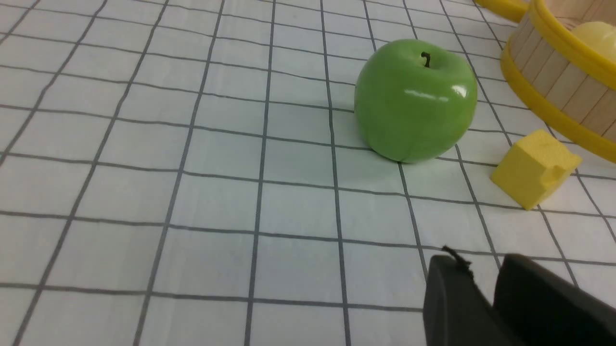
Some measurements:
**Question:** To centre the yellow cube seen at (533, 169), which direction would be productive to pan, left or right?
**Answer:** right

**Question:** If the camera wanted to lean toward the yellow cube seen at (533, 169), which way would it lean, right or left?
**Answer:** right

